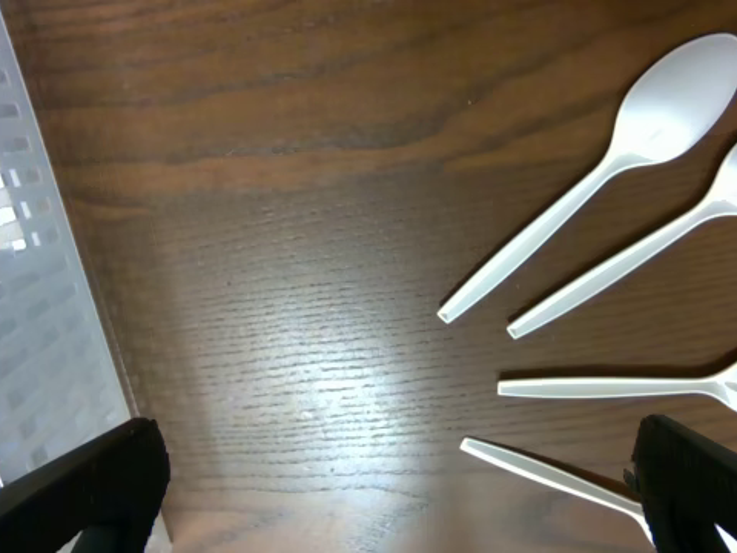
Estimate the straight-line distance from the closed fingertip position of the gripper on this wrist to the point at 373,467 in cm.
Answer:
19.1

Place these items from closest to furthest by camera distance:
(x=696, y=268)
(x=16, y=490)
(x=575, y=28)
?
(x=16, y=490), (x=575, y=28), (x=696, y=268)

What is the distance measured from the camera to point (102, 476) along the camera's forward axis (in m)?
0.078

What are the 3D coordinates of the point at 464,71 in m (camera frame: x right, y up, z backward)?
(0.040, 0.085, -0.205)

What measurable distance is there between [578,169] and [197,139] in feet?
0.554

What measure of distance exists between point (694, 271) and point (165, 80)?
252 millimetres

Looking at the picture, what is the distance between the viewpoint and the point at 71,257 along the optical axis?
241 mm

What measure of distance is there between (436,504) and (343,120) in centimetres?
20.9

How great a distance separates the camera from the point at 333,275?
23.9cm

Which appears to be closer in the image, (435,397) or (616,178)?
(616,178)

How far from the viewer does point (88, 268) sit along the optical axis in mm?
250

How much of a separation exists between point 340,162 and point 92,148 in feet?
0.372

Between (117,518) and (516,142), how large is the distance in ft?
0.631

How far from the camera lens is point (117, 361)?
26.4cm

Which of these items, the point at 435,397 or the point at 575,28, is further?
the point at 435,397

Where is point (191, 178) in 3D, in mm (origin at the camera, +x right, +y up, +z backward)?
(-81, 45, -231)

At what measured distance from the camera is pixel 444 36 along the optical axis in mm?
202

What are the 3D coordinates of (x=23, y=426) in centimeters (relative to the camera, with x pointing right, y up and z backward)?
(-13.3, -5.8, -19.7)

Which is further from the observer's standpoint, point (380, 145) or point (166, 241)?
point (166, 241)

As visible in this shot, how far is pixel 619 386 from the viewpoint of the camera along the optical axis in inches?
9.47

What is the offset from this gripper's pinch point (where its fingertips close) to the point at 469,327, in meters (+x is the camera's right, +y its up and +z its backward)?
(0.045, 0.010, -0.146)

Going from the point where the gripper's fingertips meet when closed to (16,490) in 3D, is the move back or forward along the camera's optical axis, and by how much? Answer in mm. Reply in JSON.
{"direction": "back", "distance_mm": 28}

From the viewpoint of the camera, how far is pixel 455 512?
276 millimetres

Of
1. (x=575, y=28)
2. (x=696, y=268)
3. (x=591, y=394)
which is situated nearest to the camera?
(x=575, y=28)

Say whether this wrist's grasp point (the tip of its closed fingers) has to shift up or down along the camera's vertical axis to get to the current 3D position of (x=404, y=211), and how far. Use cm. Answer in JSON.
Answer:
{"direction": "up", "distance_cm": 6.4}

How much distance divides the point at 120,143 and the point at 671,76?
0.783 ft

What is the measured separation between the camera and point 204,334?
256 mm
